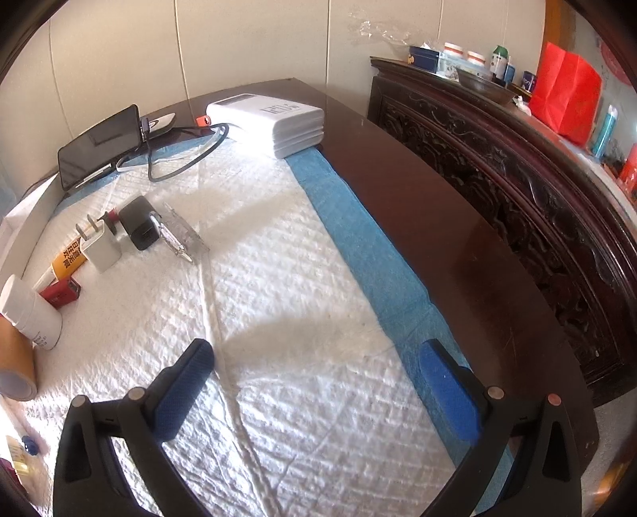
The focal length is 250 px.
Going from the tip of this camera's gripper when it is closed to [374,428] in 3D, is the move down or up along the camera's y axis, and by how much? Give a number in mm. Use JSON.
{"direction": "down", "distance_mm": 34}

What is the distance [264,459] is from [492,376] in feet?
0.40

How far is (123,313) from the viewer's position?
118 millimetres

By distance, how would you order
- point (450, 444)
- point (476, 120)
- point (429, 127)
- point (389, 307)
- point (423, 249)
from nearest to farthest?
point (450, 444) < point (389, 307) < point (423, 249) < point (476, 120) < point (429, 127)

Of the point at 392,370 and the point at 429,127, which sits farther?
the point at 429,127

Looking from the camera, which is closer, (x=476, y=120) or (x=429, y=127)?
(x=476, y=120)

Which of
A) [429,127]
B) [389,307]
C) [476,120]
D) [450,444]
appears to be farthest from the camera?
[429,127]

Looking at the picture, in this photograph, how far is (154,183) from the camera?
0.664 ft

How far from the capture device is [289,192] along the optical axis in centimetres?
18.3

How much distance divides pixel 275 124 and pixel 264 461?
233 millimetres

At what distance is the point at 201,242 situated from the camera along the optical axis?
15.3 centimetres

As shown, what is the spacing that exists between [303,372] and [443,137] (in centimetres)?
54.0

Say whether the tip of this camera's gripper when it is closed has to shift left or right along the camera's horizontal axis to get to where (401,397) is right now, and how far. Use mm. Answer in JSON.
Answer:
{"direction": "right", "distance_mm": 38}

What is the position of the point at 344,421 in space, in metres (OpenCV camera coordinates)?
(0.012, 0.067, 0.092)

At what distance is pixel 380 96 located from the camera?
0.57 meters

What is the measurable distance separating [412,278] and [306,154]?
15.7cm

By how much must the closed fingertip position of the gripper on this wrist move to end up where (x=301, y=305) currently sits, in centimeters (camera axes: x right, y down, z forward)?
(-0.9, -1.8, -0.3)

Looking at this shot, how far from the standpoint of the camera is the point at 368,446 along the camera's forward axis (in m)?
0.08

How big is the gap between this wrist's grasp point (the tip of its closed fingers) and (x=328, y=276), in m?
0.03

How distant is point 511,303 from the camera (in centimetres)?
12.6

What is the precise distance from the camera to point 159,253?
0.15 metres

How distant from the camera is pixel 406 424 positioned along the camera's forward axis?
89 mm

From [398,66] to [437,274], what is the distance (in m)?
0.62

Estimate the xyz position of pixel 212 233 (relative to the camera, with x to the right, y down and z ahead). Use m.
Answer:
(-0.072, -0.024, 0.158)

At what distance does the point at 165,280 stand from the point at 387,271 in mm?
136

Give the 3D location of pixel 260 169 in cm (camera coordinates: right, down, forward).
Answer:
(-5.0, -8.9, 20.5)
